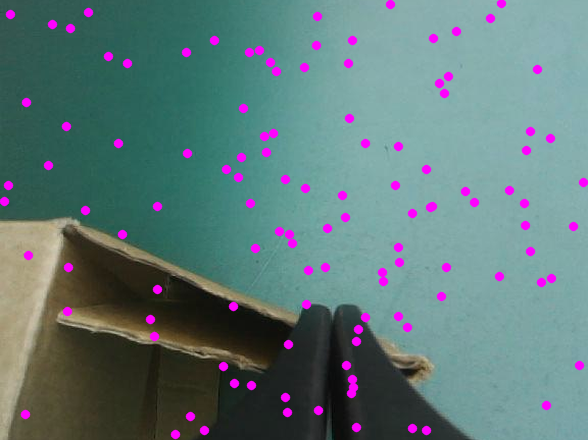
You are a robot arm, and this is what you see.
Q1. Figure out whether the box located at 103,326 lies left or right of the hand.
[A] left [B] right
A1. [A]

